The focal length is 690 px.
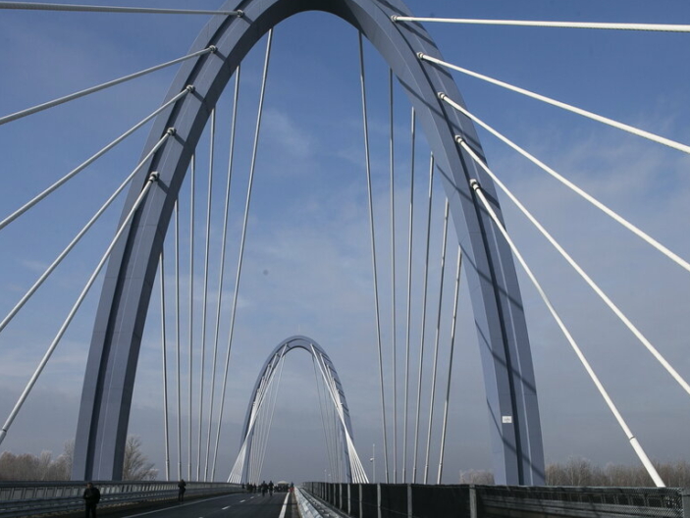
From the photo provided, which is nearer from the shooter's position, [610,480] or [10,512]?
[10,512]

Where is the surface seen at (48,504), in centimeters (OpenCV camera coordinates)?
(-782, 648, 1785)

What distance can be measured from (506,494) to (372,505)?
9.09 meters

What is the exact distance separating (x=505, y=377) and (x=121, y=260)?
12.7 m

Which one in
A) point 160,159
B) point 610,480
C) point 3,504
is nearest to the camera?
point 3,504

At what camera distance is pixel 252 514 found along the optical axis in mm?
24402

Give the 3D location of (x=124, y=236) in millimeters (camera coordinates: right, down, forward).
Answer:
(-7324, -724, 22944)

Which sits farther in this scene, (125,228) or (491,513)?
(125,228)

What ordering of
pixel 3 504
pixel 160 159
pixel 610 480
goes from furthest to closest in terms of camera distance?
pixel 160 159, pixel 610 480, pixel 3 504

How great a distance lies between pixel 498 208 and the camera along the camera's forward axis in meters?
20.4

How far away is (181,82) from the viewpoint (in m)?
23.6

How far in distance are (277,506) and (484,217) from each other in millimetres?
19863

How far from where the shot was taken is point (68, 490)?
1991cm

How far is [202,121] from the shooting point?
2372 cm

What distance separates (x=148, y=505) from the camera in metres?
29.3

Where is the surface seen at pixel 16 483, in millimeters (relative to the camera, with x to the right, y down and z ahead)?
(-7630, 5200, 15717)

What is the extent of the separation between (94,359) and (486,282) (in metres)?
12.6

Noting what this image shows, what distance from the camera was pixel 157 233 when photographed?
22761 mm

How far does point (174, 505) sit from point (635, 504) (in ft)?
101

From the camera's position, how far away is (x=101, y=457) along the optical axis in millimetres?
21204

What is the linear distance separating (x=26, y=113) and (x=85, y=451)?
1177 cm

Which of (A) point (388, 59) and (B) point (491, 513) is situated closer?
(B) point (491, 513)

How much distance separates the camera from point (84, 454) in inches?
838
